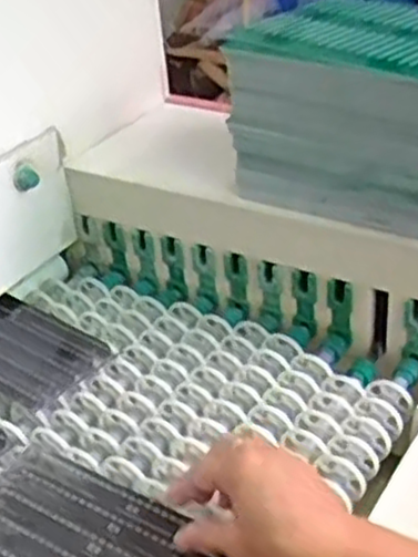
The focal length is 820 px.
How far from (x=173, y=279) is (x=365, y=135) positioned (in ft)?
0.885

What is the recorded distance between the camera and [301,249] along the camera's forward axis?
715 mm

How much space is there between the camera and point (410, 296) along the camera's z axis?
0.674 m

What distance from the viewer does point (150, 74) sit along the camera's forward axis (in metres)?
0.923

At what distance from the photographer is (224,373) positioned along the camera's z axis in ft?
2.286

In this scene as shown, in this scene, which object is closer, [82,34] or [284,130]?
[284,130]

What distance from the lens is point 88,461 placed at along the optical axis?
2.033 ft

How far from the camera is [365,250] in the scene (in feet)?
2.215

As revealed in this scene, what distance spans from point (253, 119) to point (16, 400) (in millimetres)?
302

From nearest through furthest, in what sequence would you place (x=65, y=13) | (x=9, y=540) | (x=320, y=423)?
(x=9, y=540) → (x=320, y=423) → (x=65, y=13)

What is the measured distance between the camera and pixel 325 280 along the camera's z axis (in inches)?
28.21

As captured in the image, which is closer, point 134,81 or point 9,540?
point 9,540

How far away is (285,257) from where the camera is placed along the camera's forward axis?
0.728 meters

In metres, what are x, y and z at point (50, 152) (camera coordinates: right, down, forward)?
(-0.150, -0.119, 0.803)

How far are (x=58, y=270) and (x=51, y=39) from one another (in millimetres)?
232

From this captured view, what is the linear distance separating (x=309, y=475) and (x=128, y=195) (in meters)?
0.385

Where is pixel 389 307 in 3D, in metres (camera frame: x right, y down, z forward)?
(0.154, 0.025, 0.697)

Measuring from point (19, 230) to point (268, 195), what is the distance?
0.237 meters

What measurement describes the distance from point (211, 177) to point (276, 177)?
0.311ft

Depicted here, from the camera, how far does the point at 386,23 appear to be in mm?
705

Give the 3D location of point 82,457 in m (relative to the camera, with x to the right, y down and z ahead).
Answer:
(-0.096, 0.137, 0.624)

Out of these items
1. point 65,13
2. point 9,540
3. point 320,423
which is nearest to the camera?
point 9,540

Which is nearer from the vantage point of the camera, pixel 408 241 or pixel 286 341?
pixel 408 241
